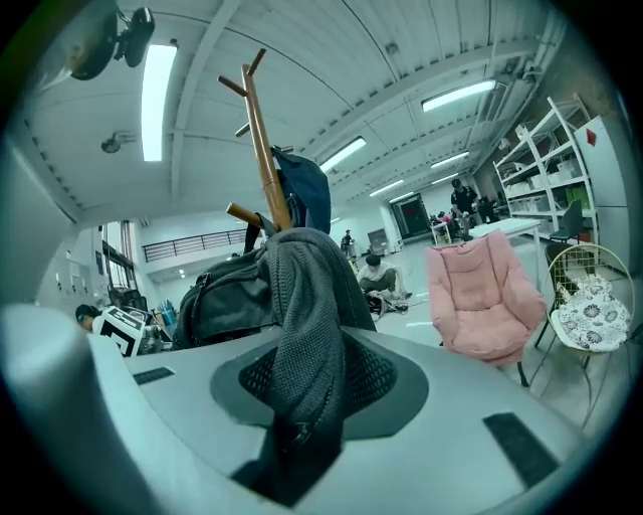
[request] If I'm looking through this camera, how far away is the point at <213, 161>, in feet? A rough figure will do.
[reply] roughly 6 ft
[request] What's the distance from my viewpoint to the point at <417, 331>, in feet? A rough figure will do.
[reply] roughly 4 ft
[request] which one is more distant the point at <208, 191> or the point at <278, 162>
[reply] the point at <208, 191>
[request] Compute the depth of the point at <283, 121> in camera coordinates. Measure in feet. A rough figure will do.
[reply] roughly 5 ft
